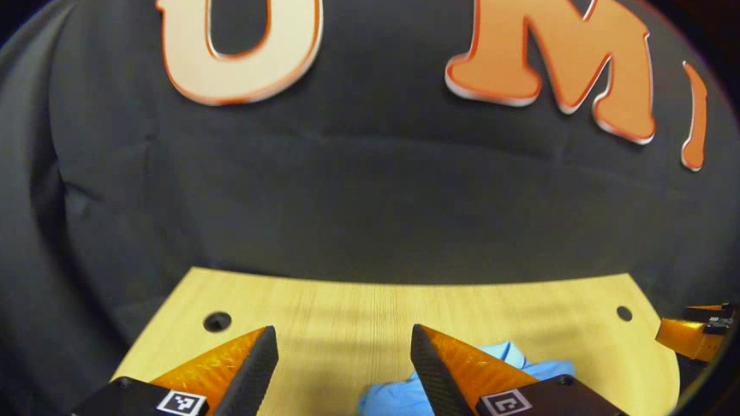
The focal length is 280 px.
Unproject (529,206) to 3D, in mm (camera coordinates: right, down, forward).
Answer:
(232, -7, 350)

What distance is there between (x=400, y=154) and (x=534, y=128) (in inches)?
7.11

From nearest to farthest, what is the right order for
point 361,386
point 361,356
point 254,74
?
point 254,74 → point 361,386 → point 361,356

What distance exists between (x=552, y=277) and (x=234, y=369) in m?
0.541

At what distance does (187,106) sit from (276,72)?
0.543ft

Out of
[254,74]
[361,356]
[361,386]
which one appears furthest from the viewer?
[361,356]

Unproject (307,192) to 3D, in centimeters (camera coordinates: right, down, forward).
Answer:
(-8.5, -2.5, 36.8)

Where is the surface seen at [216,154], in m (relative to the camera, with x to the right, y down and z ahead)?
(-0.225, -0.095, 0.354)

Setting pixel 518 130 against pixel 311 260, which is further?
pixel 311 260

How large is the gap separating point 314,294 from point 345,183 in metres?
0.263

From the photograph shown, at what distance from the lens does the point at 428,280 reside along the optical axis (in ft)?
1.446

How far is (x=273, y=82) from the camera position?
11.32 inches

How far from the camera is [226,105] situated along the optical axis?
0.316 metres

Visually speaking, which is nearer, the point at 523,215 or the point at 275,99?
the point at 275,99

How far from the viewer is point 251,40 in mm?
257

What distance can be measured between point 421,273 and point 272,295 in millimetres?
284

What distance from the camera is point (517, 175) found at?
33.0cm

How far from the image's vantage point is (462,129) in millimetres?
309

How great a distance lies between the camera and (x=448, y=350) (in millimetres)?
107

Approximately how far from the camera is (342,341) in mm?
415

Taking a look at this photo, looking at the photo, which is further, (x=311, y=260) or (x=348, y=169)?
(x=311, y=260)

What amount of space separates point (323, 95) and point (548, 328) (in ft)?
1.799

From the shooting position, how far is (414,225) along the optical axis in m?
0.383
